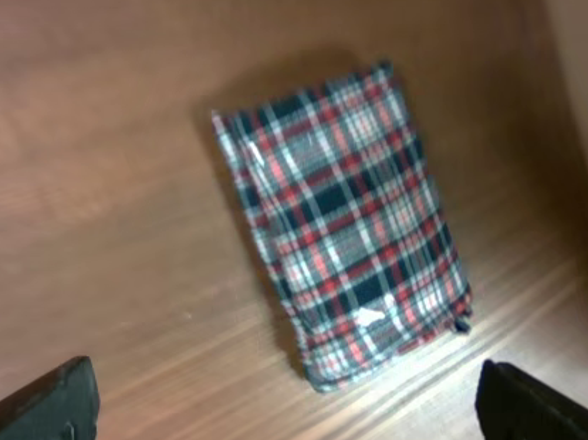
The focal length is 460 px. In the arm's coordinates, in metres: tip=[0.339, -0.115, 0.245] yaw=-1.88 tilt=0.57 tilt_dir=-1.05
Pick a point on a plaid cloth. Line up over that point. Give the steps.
Plaid cloth: pixel (323, 149)
Spot straight below the gripper: (156, 255)
Gap right in the image ≈ 0.108 m
Gap up in the image ≈ 0.076 m
Image right, in the arm's axes = (cos(yaw), sin(yaw)) = (cos(-1.88), sin(-1.88)) = (-0.304, -0.953)
Image up, in the arm's axes = (-sin(yaw), cos(yaw)) = (0.953, -0.304)
Move = gap right × image right + gap up × image up = 0.108 × (-0.304, -0.953) + 0.076 × (0.953, -0.304) = (0.040, -0.126) m
Goal = tip + move = (0.339, -0.115) + (0.040, -0.126) = (0.379, -0.241) m
Distance to move = √(0.040² + (-0.126)²) = 0.132 m
Lined up before moving (within 0.02 m)? 0.132 ≥ 0.02, so no
